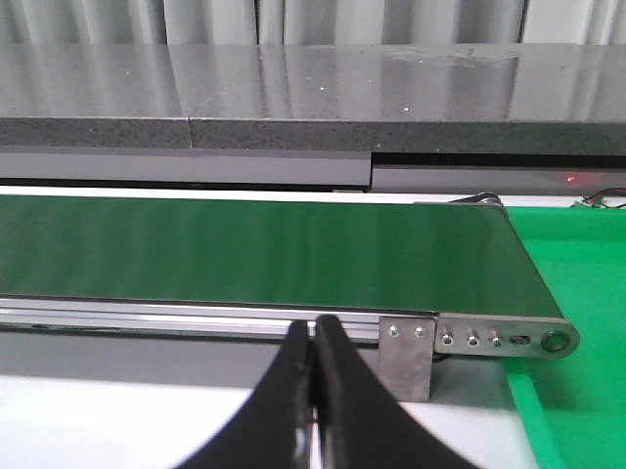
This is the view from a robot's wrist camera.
Let's figure out how wide the metal bracket near (x=405, y=337) is.

3.3 cm, roughly.

Work out how far the green tray near (x=570, y=401) is from the metal bracket near (x=405, y=337).

Just about 12.0 cm.

